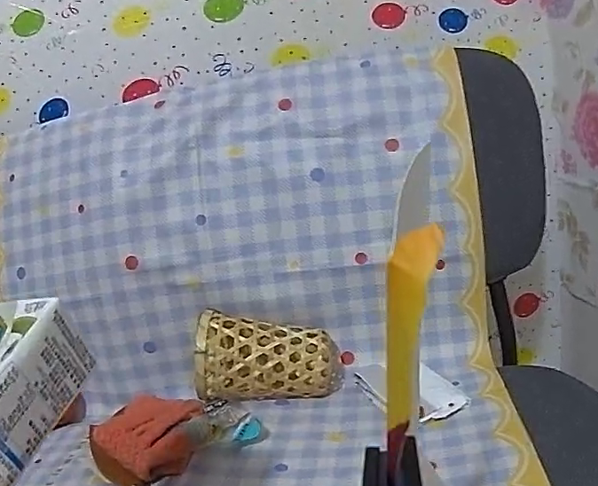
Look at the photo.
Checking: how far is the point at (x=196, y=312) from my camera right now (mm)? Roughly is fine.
589 millimetres.

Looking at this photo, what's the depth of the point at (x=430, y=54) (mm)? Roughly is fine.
577 millimetres.

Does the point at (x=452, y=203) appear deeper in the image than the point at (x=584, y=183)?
No.

